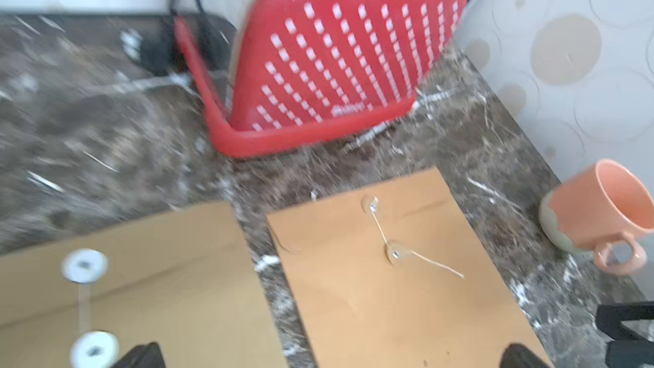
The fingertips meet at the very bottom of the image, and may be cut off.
Along the approach vector, what's the offset from the TCP to the paper seen at 411,332? Tell me briefly. Looks like 16 centimetres.
Operator check: the white disc seen at 93,355 left or right of TCP? Tell me briefly. Left, that's it.
The white disc seen at 93,355: still ahead of the fingertips after they advance 6.7 centimetres in the direction they face? yes
For alignment with the paper seen at 411,332, is a left correction of the hand required? no
